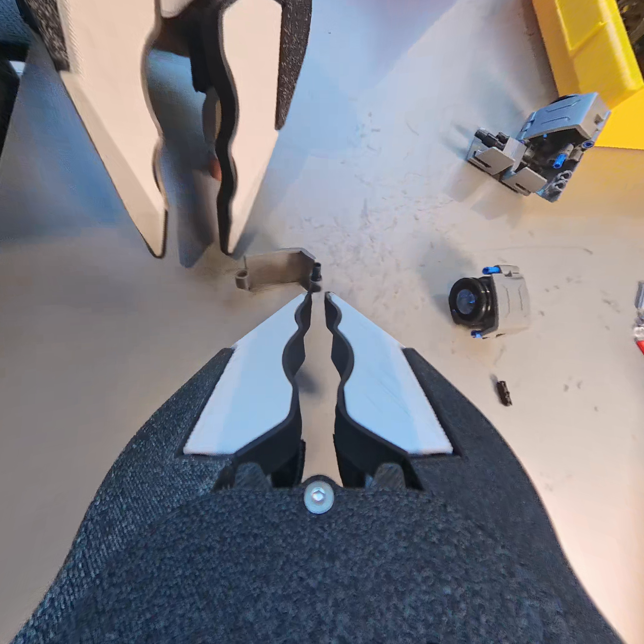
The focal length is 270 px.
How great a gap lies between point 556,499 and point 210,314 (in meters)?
0.25

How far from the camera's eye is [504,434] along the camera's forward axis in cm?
17.6

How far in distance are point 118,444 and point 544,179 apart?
307mm

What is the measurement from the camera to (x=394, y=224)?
19.1cm

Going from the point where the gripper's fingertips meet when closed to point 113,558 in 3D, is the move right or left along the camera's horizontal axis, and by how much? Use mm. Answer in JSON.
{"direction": "left", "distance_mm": 36}

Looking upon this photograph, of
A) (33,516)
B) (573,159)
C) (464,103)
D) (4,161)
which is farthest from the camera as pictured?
(464,103)

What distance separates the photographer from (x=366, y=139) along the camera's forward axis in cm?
19.9

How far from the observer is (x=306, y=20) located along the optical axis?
0.11m

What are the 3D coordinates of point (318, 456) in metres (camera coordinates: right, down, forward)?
(-0.002, 0.076, 0.153)

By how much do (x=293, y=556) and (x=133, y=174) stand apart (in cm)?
13.0

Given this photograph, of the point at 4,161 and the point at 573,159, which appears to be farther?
the point at 573,159

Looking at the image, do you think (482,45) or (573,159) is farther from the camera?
(482,45)

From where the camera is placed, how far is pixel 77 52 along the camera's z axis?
0.267 ft

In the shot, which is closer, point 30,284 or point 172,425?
point 172,425

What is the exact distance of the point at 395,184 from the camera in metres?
0.20

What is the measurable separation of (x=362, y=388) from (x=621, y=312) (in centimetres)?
26.2

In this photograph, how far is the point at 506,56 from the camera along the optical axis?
24.3cm

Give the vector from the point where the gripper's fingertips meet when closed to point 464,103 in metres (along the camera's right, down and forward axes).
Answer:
(0.118, -0.166, 0.071)

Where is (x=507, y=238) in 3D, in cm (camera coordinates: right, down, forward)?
(14.1, -6.4, 20.6)

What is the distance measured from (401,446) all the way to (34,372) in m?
0.18

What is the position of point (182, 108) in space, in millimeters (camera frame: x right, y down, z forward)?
(-91, -139, 176)

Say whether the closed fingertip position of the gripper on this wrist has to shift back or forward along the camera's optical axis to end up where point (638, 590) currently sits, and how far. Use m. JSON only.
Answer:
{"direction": "forward", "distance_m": 0.020}

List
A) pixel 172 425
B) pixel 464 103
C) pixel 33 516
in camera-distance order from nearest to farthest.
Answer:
1. pixel 172 425
2. pixel 33 516
3. pixel 464 103

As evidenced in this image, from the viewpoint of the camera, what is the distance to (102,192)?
6.21 inches

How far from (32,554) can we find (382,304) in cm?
21.5

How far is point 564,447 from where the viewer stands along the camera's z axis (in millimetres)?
182

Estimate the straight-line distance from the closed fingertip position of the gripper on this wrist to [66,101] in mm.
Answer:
195
